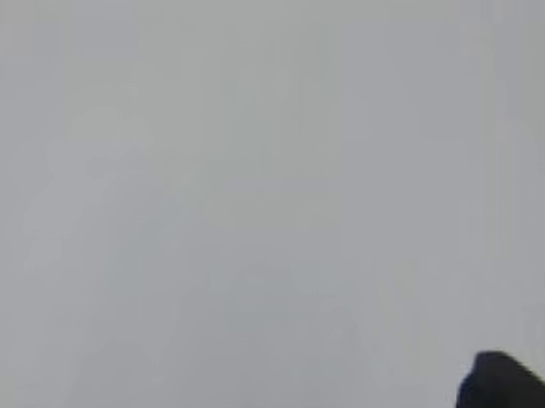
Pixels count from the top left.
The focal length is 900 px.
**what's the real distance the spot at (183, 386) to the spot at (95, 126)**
14.3 cm

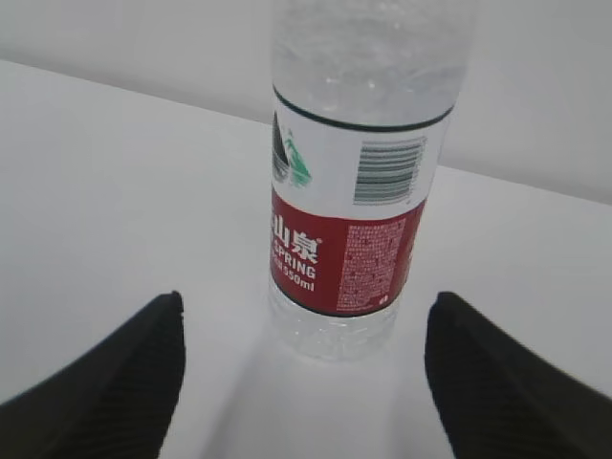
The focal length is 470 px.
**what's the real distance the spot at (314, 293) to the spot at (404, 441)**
6.9 cm

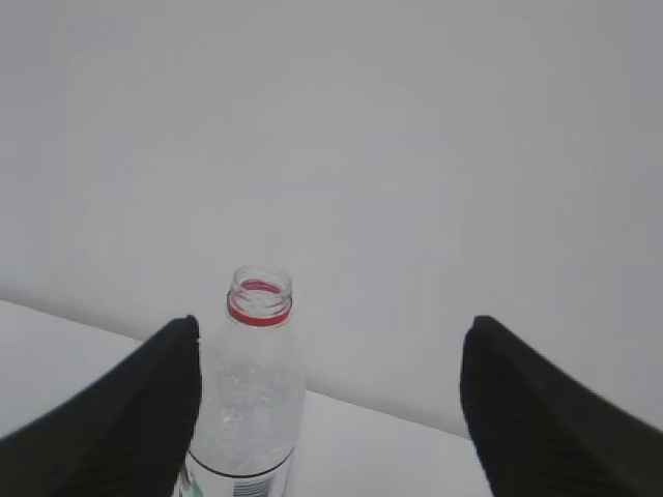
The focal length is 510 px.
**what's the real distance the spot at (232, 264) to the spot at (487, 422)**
38.9 cm

